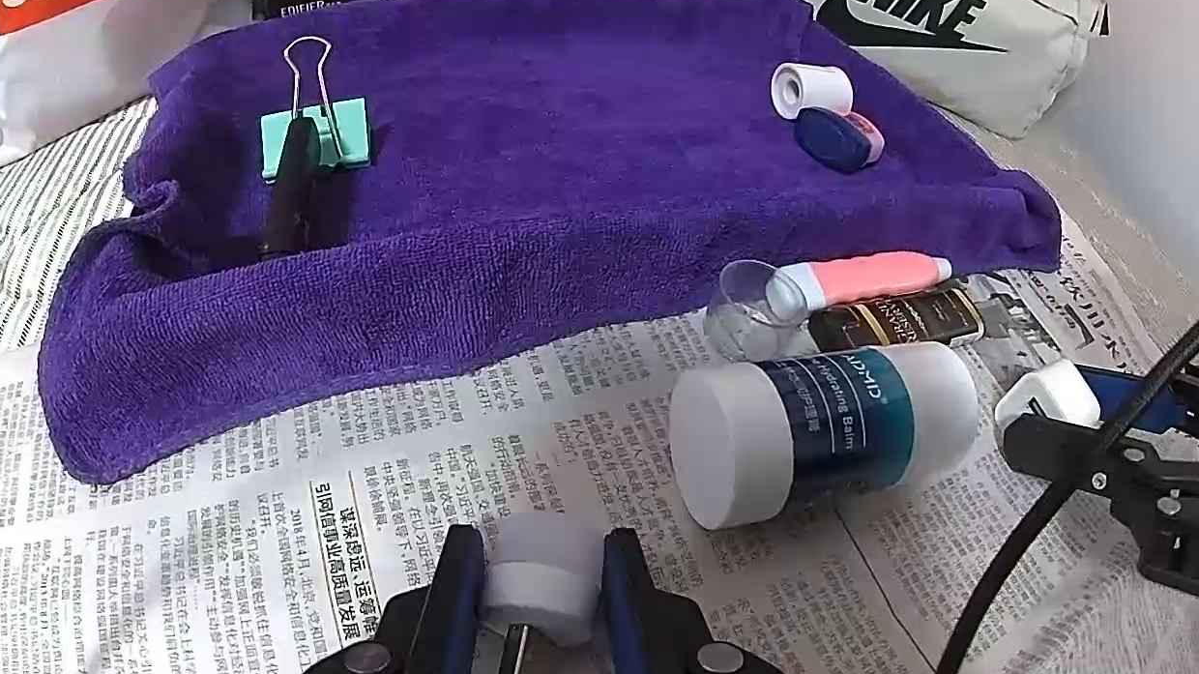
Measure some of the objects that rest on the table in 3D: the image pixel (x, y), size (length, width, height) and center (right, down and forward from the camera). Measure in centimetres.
- white plastic jar: [747, 441]; [7.4, 3.1, 3.5]; [5.5, 2.5, 13.1] cm

